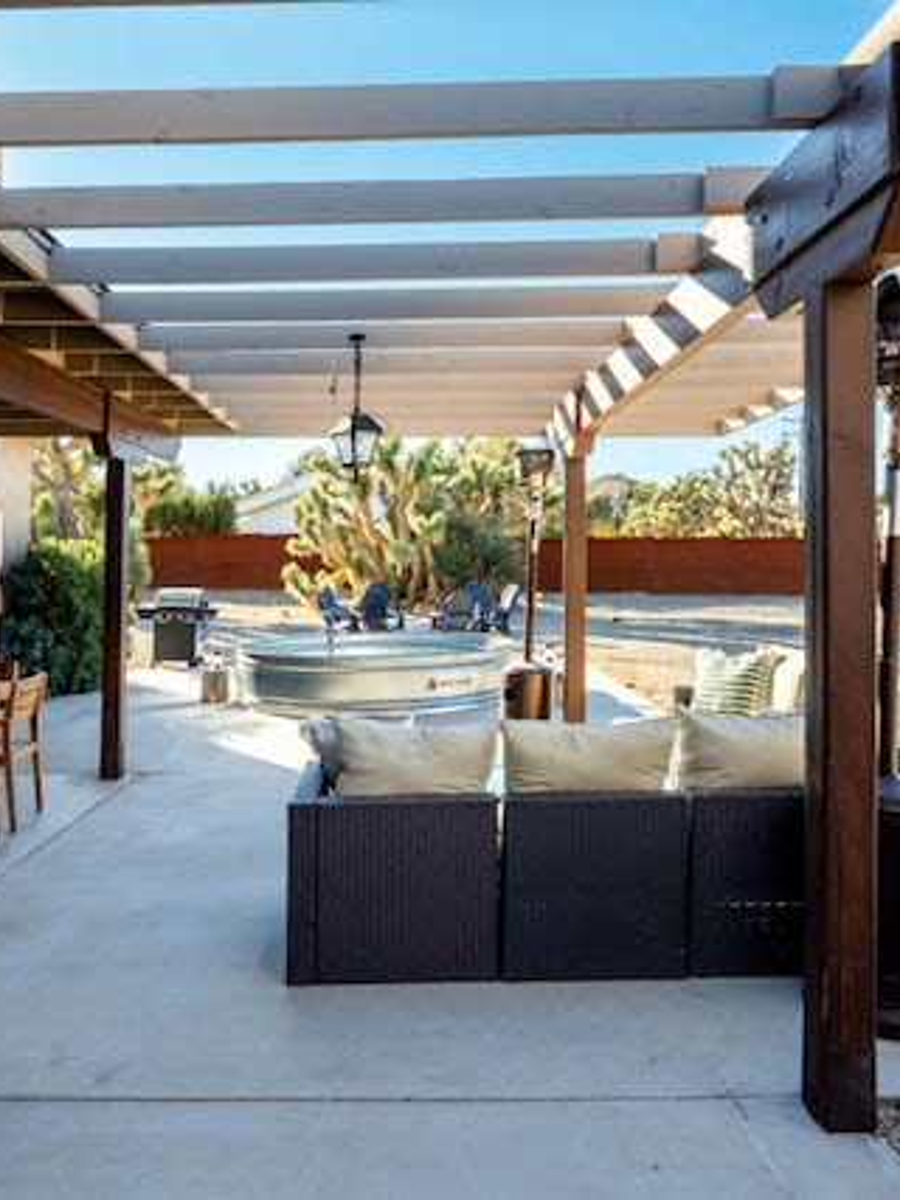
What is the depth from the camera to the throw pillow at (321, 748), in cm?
379.7
